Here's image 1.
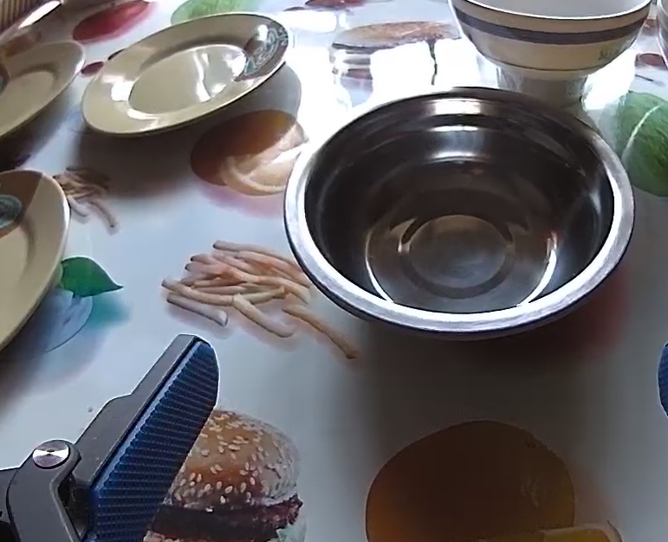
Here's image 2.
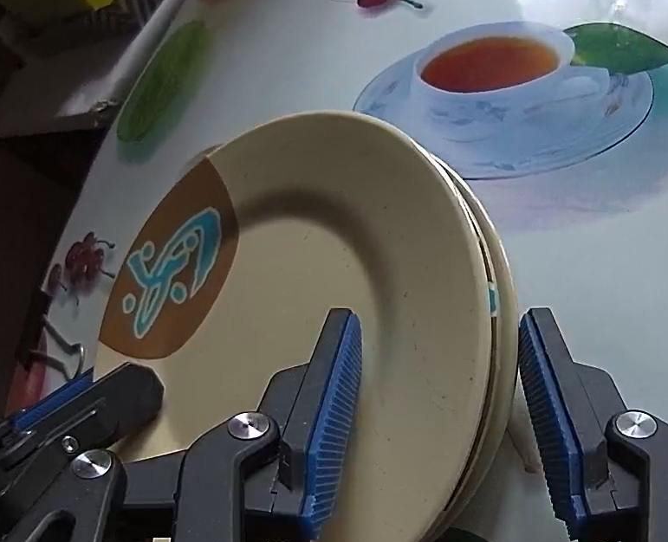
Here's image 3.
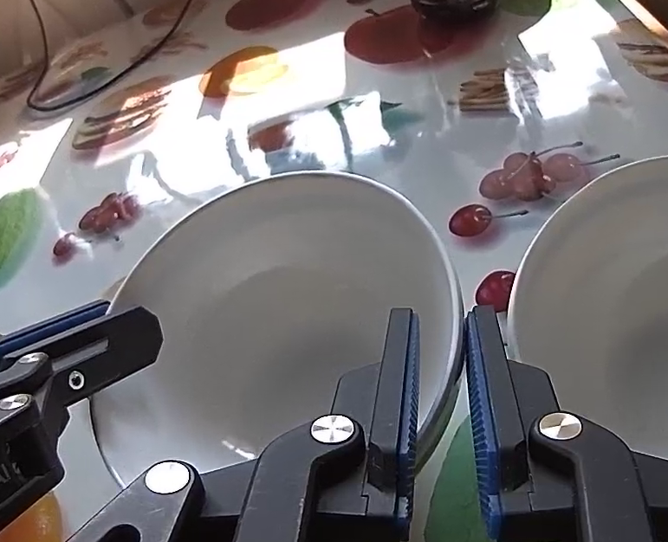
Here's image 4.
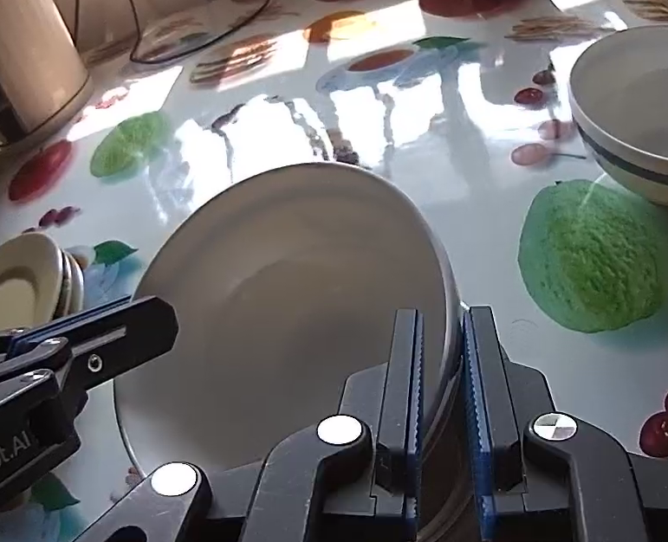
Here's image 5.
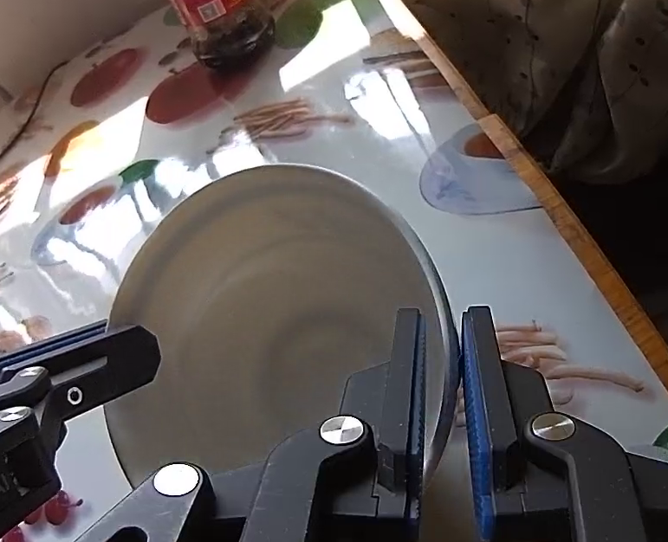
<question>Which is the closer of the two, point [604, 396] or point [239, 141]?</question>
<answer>Point [604, 396]</answer>
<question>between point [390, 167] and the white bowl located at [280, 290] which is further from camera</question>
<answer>Point [390, 167]</answer>
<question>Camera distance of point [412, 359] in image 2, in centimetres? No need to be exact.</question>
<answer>About 12 centimetres</answer>
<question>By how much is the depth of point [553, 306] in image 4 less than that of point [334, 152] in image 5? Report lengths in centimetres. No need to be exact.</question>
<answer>5 centimetres</answer>
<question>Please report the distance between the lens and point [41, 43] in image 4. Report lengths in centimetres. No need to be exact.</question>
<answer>About 47 centimetres</answer>
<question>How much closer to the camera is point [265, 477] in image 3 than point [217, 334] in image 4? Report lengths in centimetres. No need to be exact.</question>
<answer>10 centimetres</answer>
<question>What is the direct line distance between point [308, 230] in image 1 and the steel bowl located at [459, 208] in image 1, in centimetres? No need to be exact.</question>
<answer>About 8 centimetres</answer>
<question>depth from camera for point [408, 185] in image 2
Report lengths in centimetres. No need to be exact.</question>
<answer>About 13 centimetres</answer>
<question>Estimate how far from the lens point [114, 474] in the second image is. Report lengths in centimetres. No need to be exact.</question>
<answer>About 8 centimetres</answer>
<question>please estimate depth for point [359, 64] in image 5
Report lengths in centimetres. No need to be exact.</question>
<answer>About 31 centimetres</answer>
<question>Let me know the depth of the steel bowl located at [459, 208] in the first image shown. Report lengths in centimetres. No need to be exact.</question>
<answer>About 23 centimetres</answer>
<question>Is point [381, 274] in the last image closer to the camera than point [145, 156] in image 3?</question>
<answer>Yep</answer>
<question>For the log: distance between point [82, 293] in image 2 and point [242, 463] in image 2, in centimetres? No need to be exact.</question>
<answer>About 23 centimetres</answer>
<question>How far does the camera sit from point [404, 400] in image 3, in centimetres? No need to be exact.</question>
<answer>About 9 centimetres</answer>
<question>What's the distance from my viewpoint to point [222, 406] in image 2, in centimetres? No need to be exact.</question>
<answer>About 16 centimetres</answer>
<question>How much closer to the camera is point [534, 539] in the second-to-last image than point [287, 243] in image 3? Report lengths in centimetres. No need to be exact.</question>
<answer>10 centimetres</answer>
